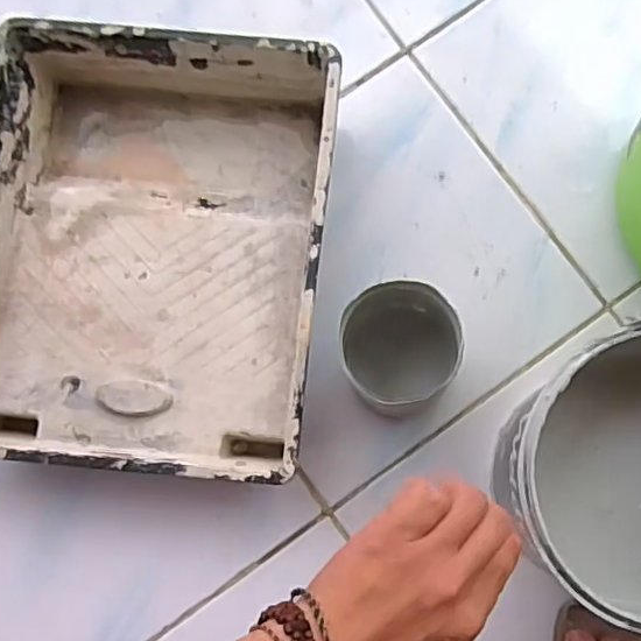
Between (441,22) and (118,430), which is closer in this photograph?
(118,430)

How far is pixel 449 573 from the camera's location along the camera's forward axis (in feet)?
0.99

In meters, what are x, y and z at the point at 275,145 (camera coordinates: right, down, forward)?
(-0.038, -0.158, 0.647)

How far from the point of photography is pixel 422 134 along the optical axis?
63.3 centimetres

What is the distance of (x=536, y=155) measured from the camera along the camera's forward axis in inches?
24.34

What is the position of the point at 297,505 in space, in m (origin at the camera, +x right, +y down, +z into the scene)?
(-0.019, 0.157, 0.568)

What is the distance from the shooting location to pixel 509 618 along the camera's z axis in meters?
0.53

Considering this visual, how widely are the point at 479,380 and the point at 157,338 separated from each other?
0.27 meters

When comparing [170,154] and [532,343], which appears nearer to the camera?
[532,343]

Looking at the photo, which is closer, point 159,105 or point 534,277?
point 534,277

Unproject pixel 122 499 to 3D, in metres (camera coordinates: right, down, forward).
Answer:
(-0.162, 0.149, 0.570)

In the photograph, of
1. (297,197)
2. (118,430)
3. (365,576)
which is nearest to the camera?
(365,576)

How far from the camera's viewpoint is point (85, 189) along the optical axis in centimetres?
64.4

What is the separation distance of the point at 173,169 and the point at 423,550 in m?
0.46

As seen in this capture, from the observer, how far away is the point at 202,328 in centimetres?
57.9

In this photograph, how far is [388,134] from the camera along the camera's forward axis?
2.090 feet

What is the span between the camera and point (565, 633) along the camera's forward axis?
1.642 feet

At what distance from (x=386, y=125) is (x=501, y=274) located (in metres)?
0.17

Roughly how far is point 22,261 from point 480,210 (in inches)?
15.65

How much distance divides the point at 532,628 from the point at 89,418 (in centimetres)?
40.3

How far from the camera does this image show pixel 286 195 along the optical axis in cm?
62.6

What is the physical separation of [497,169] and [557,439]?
272 millimetres

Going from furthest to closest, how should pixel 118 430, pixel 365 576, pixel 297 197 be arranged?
1. pixel 297 197
2. pixel 118 430
3. pixel 365 576
